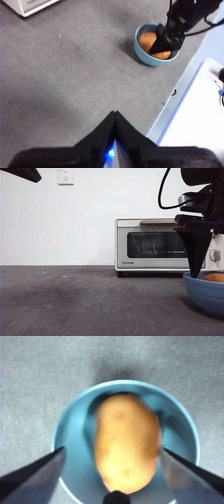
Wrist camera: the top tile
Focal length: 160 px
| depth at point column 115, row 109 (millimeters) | 351 |
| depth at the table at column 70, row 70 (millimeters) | 368 |
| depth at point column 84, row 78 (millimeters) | 367 |
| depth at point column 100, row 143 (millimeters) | 82 |
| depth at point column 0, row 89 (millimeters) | 313 |
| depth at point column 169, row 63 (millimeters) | 452 |
